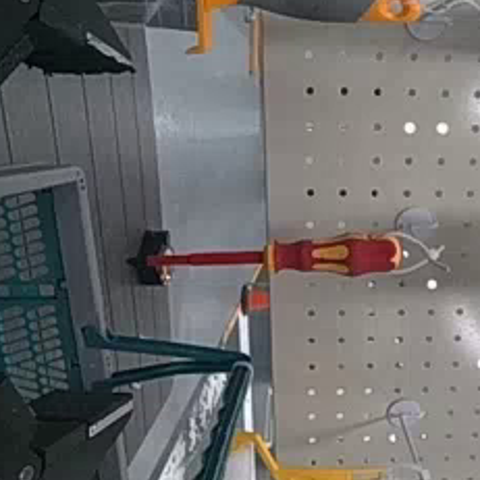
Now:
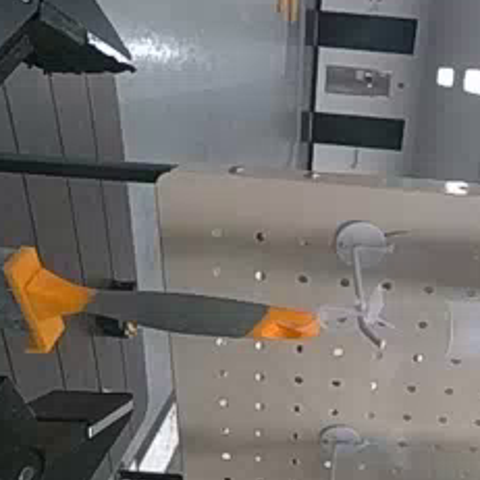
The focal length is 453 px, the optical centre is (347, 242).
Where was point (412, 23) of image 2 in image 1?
hidden
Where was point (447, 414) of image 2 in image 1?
out of view
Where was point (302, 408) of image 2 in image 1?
[381, 196]
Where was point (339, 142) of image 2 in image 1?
hidden
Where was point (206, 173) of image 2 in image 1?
out of view
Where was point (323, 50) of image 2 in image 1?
hidden
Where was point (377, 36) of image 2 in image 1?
hidden
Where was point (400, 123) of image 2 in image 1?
hidden
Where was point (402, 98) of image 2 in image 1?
hidden
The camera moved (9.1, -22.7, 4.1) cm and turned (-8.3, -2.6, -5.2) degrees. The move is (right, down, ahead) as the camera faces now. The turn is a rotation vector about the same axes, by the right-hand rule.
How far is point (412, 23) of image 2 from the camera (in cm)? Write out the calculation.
In image 1: hidden, so can't triangulate
Estimated depth ≈ 510.4 cm
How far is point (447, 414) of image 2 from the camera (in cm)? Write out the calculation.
In image 1: out of view, so can't triangulate
Estimated depth ≈ 35.5 cm
